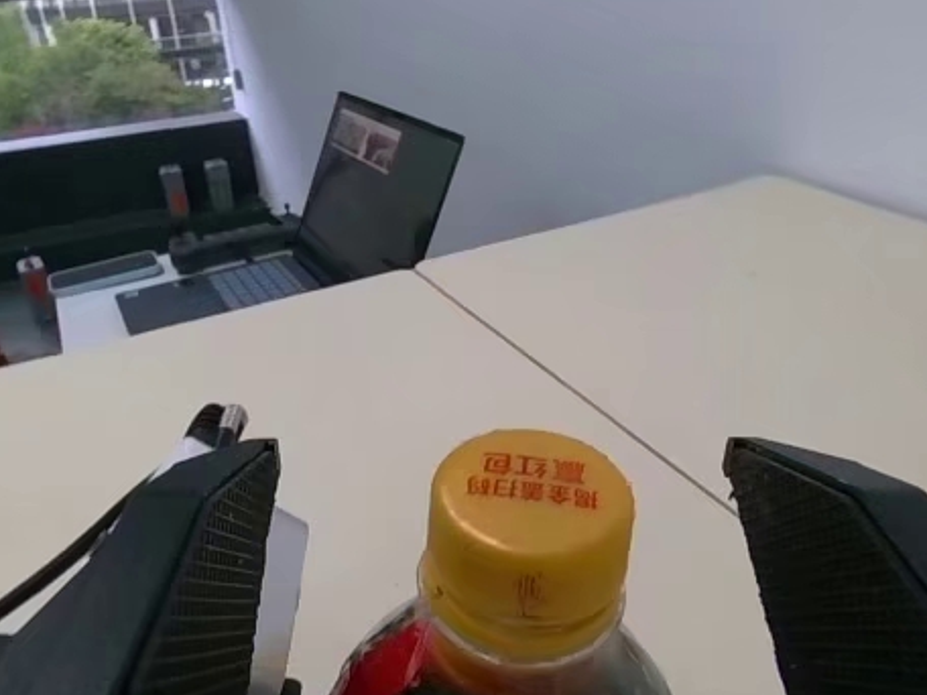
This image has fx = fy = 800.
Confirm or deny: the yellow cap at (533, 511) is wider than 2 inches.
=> Nope.
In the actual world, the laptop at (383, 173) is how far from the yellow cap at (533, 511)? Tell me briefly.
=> About 35.1 inches.
